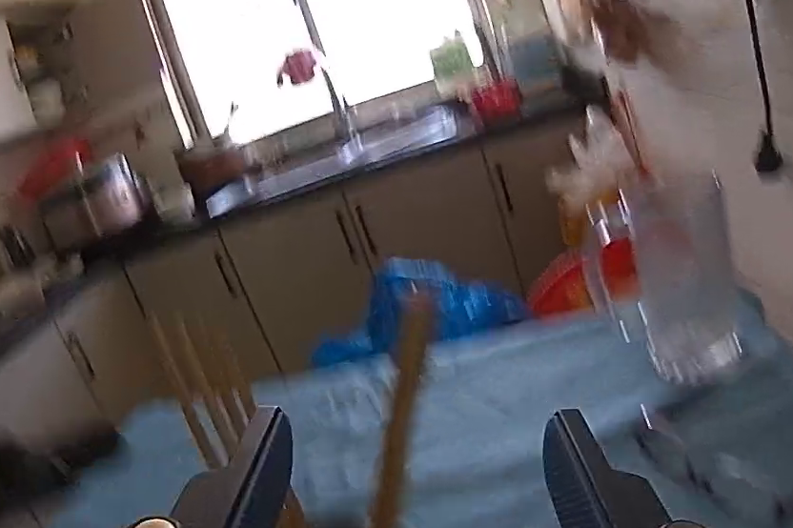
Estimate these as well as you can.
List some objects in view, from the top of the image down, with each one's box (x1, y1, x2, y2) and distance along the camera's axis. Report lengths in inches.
hanging plastic bag: [547, 106, 638, 218], 45.0 in
metal kitchen sink: [221, 107, 459, 207], 65.0 in
black power plug: [754, 132, 785, 177], 21.8 in
silver rice cooker: [38, 153, 154, 254], 61.0 in
clear plastic pitcher: [583, 173, 742, 385], 16.5 in
blue plastic bag: [312, 259, 529, 368], 32.4 in

